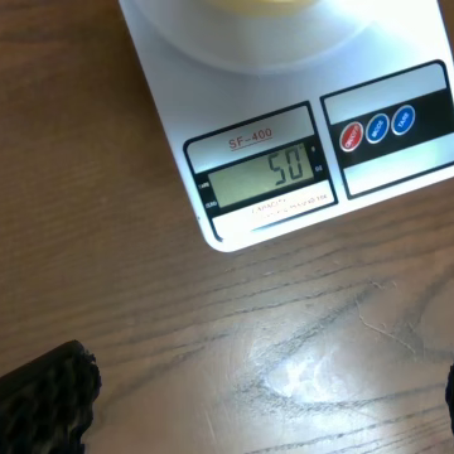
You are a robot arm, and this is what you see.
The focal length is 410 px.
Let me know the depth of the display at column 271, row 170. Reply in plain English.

The camera sees the display at column 271, row 170 at a depth of 21 cm.

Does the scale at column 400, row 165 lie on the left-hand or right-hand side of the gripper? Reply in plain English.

From the hand's current position, the scale at column 400, row 165 is to the right.

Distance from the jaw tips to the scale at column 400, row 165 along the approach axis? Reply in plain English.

The axial distance from the jaws to the scale at column 400, row 165 is 14 cm.

